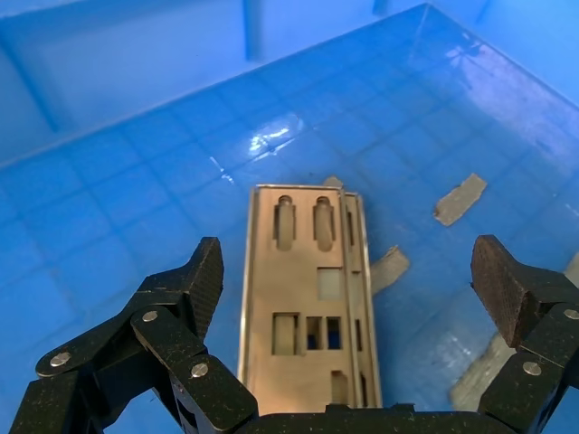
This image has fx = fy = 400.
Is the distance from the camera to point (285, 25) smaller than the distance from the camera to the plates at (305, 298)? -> No.
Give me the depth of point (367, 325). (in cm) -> 17.7 cm.
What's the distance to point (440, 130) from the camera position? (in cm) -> 26.9 cm.
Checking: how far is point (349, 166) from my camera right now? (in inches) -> 9.7 in.
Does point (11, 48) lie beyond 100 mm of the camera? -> Yes.
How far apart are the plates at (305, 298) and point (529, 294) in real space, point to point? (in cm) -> 9.6 cm.
